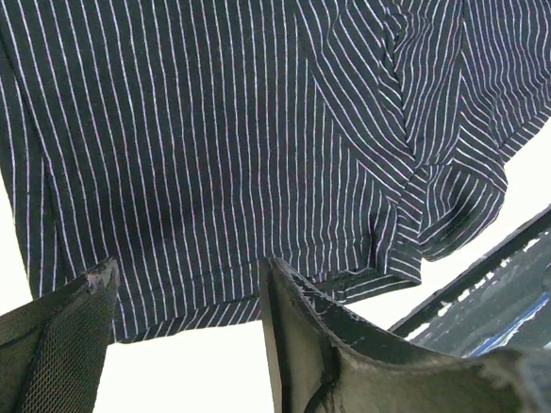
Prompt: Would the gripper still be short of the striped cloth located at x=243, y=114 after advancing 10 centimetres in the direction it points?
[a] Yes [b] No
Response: b

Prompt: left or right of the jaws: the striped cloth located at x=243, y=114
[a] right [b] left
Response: a

